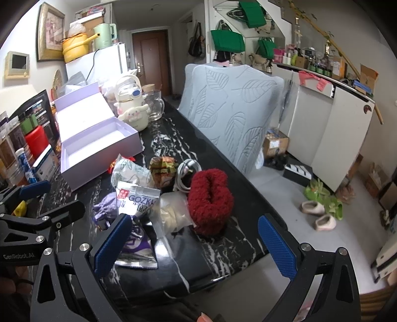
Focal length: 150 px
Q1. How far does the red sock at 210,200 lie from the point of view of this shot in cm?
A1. 21.0

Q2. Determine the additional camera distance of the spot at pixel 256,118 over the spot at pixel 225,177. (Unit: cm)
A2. 16.8

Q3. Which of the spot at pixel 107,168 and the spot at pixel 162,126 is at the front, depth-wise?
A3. spot at pixel 107,168

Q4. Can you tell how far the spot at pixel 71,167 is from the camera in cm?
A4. 26.1

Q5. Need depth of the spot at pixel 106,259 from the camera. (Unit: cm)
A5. 6.4

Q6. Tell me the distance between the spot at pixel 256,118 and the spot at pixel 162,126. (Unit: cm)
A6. 30.9

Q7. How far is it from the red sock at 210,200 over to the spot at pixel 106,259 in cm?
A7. 16.3

